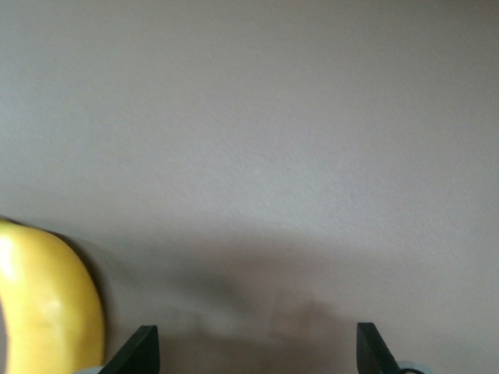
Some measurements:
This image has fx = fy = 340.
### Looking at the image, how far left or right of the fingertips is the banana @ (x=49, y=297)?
Lining my fingers up with the banana @ (x=49, y=297) takes a sideways move of 106 mm left.

